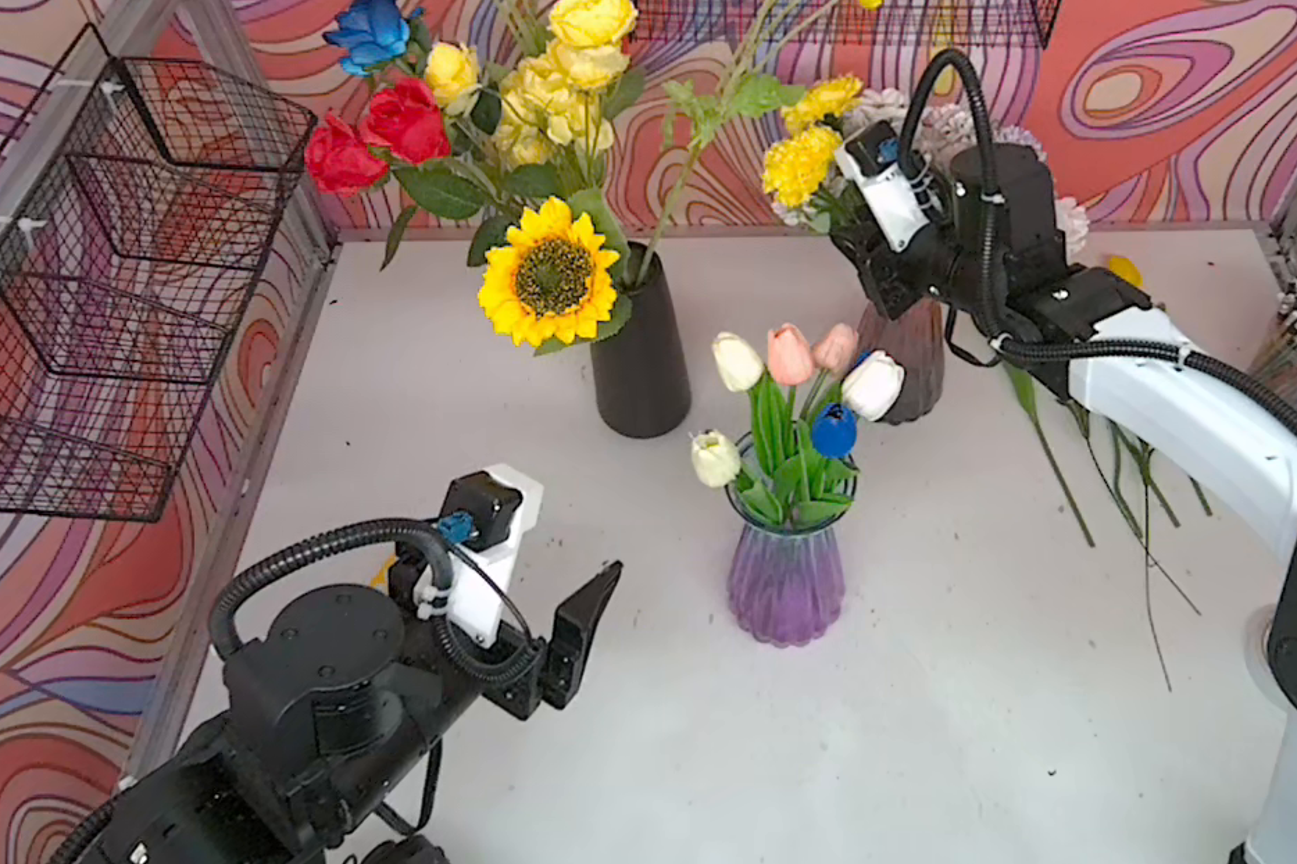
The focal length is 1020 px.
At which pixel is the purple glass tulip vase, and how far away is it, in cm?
(783, 592), 96.5 cm
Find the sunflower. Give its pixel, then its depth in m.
(546, 285), 0.667 m
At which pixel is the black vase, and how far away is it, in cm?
(635, 393), 103.2 cm
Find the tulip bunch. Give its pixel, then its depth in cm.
(806, 399), 77.9 cm
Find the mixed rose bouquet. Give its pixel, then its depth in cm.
(438, 136), 69.5 cm
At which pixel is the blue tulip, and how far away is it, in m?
(838, 427), 0.678 m
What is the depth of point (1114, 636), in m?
0.91
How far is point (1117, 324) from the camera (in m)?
0.63
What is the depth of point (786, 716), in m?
0.87
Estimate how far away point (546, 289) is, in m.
0.67
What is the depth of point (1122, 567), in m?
0.95
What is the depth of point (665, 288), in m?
0.94
